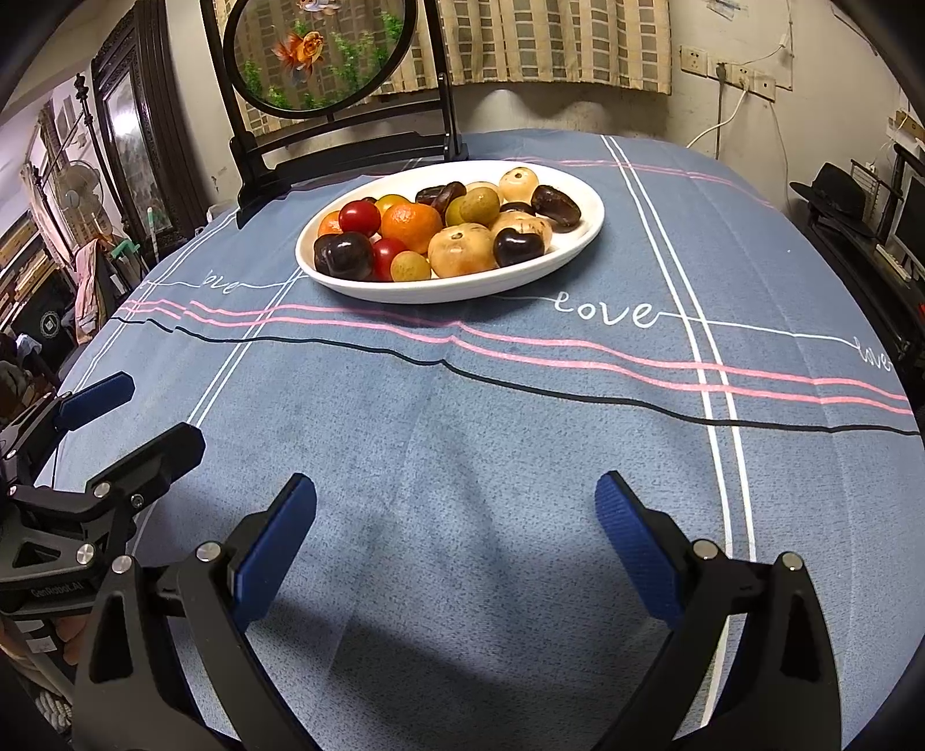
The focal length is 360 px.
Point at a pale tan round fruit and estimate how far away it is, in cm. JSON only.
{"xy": [457, 251], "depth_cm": 20.7}
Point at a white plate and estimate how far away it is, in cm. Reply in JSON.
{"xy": [585, 199], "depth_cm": 25.7}
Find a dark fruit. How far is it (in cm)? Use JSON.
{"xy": [515, 246], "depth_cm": 19.7}
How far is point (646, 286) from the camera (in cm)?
20.6
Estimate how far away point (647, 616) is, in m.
0.093
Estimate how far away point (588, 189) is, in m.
0.261
